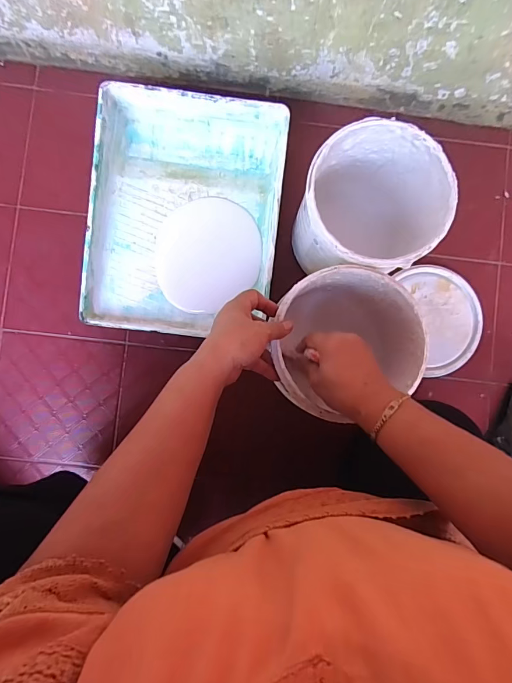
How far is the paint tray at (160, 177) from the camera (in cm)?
61.2
